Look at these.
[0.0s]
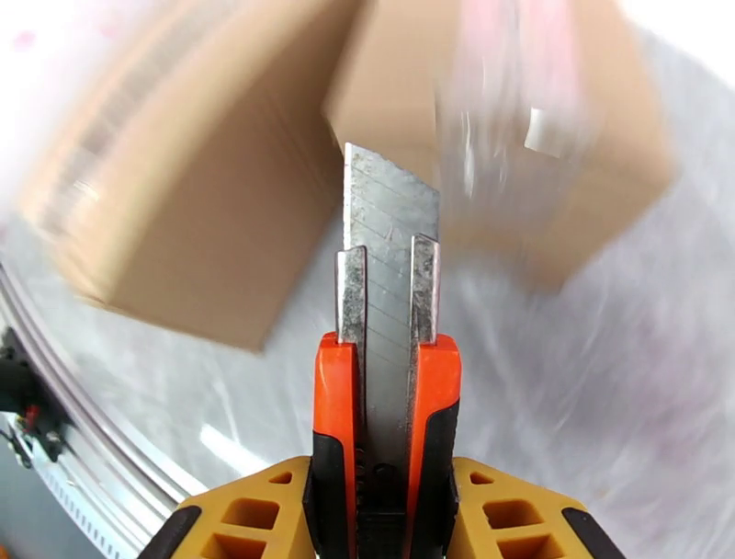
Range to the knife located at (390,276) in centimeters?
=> approximately 7.4cm
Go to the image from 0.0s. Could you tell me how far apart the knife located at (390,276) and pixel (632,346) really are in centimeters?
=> approximately 26.2cm
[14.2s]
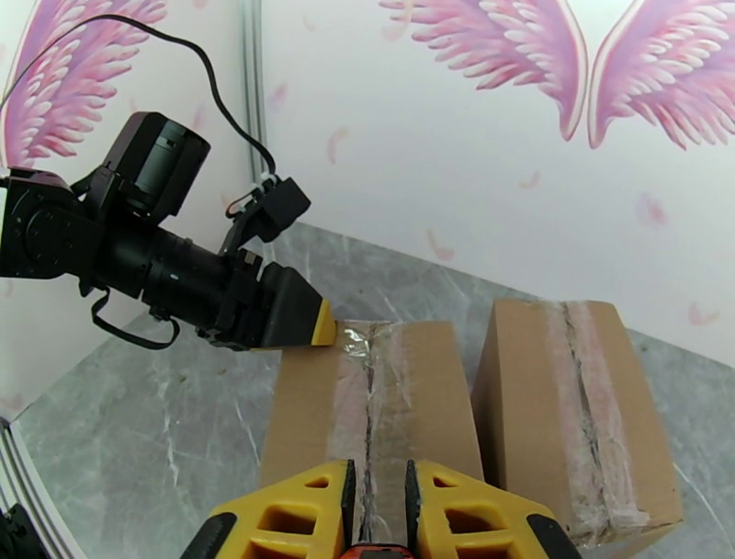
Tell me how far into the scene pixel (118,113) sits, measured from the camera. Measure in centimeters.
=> approximately 46.4cm
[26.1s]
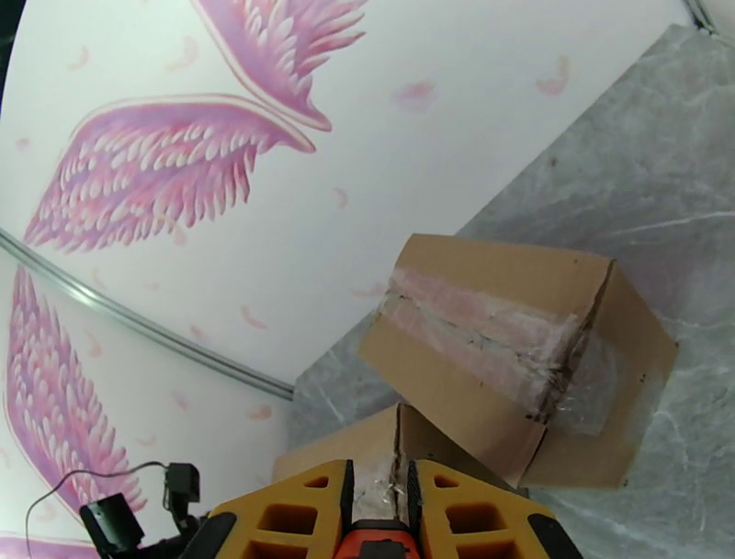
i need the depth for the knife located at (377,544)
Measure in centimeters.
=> approximately 5.5cm
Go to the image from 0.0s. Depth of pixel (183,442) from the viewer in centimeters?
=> approximately 26.0cm
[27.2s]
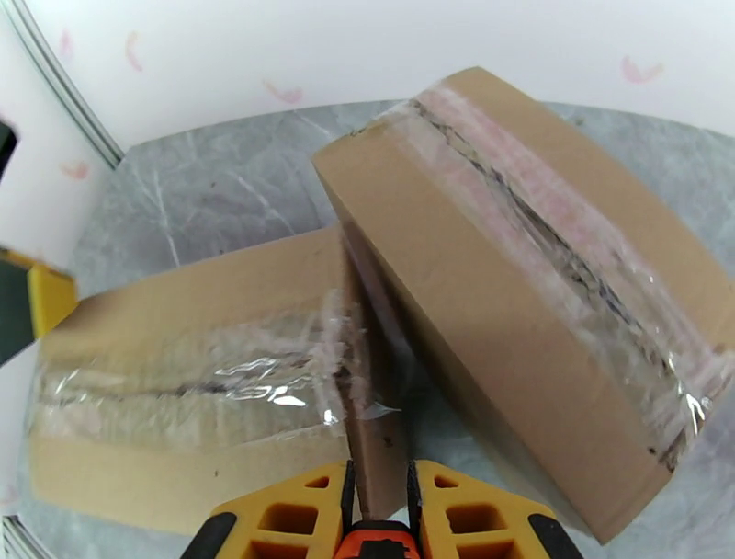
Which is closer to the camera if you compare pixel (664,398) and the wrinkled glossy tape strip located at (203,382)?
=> pixel (664,398)
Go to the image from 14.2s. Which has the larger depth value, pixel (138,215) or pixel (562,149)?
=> pixel (562,149)
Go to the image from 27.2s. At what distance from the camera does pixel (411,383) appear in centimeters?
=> approximately 29.7cm
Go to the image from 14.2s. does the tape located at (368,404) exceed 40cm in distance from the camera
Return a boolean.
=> false
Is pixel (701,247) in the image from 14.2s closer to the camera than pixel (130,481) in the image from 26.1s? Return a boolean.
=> true
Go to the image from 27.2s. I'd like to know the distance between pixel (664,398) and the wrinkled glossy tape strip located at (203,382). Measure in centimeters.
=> approximately 18.5cm
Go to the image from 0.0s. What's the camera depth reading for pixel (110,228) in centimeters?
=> approximately 12.5cm
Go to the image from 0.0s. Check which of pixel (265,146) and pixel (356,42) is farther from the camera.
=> pixel (265,146)
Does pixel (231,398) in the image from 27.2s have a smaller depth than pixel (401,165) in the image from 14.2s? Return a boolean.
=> true
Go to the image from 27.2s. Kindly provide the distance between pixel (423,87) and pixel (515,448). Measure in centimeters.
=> approximately 44.9cm
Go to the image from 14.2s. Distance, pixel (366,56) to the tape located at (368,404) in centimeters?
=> approximately 55.0cm
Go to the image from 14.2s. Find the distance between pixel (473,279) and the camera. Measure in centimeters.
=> approximately 64.8cm
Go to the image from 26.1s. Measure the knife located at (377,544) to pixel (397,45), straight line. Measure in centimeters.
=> approximately 51.9cm
